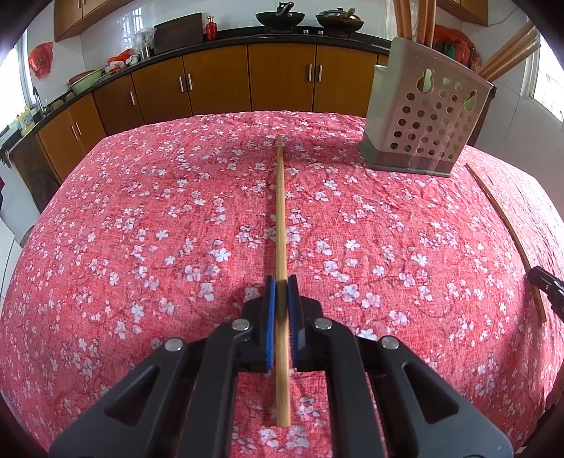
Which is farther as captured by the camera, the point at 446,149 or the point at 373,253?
the point at 446,149

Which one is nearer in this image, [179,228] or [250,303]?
[250,303]

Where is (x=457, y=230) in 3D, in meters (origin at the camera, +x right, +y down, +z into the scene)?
(0.169, 0.001, 0.158)

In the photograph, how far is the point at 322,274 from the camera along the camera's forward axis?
0.447 ft

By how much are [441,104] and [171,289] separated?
11.06 inches

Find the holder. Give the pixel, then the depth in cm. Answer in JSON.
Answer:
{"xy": [428, 115], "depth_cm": 15.5}

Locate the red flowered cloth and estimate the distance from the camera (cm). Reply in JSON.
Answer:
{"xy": [141, 228], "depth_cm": 15.9}

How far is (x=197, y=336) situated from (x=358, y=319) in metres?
0.10

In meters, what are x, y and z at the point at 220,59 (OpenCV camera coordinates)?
(-0.340, -0.956, 0.902)

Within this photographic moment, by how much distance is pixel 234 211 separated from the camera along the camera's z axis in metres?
0.17

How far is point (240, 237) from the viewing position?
0.15m

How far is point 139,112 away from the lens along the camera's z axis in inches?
42.25

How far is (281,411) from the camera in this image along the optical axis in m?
0.08

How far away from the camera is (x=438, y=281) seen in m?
0.13

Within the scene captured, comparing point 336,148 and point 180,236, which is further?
point 336,148

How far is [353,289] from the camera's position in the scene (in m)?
0.13

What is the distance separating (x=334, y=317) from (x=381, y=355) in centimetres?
5.8

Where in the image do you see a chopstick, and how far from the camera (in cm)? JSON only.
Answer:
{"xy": [280, 218], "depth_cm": 16.0}

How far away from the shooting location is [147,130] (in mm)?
290

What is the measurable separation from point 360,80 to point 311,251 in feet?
4.41
